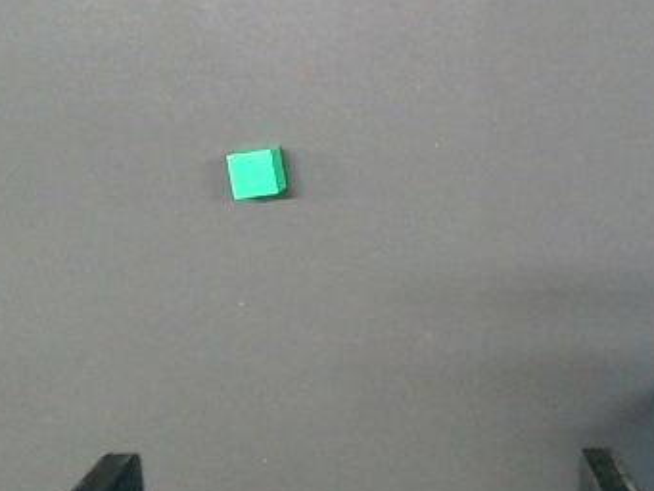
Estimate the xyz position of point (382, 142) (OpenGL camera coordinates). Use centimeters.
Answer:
(4.6, 8.3, -59.7)

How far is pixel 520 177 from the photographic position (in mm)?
587

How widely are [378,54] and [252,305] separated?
9.23 inches

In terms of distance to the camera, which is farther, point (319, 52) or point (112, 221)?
point (112, 221)

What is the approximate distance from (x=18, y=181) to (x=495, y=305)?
412 mm

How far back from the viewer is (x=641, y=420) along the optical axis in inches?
24.25

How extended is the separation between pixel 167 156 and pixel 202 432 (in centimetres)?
24.4

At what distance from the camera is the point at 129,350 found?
66.8 centimetres

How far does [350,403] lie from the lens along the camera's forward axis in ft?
2.13

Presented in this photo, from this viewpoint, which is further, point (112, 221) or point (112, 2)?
point (112, 221)

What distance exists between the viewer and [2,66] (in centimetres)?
62.7

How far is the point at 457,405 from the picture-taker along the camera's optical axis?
2.091ft

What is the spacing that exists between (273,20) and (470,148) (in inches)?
7.34

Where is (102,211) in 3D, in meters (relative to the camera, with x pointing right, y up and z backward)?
(-0.185, 0.029, -0.644)

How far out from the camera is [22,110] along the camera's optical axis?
0.63 meters

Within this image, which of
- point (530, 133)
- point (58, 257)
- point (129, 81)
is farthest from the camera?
point (58, 257)

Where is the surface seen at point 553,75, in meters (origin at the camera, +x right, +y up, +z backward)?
(0.178, 0.134, -0.566)

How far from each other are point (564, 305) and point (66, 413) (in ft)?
1.46

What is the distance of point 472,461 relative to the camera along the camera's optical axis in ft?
2.12

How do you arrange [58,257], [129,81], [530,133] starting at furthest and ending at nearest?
1. [58,257]
2. [129,81]
3. [530,133]

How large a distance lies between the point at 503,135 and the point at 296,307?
0.737 ft

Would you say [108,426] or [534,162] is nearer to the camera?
[534,162]

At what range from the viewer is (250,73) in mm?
600
